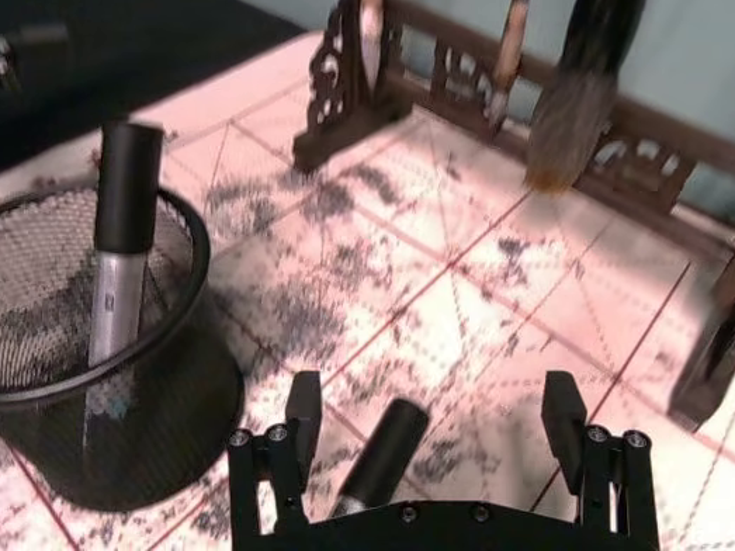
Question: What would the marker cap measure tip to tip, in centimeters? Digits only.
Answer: 4.3

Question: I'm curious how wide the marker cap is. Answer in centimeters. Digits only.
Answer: 1.8

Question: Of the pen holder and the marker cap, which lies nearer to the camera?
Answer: marker cap

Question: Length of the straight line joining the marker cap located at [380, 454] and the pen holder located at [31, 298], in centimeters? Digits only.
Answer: 17.5

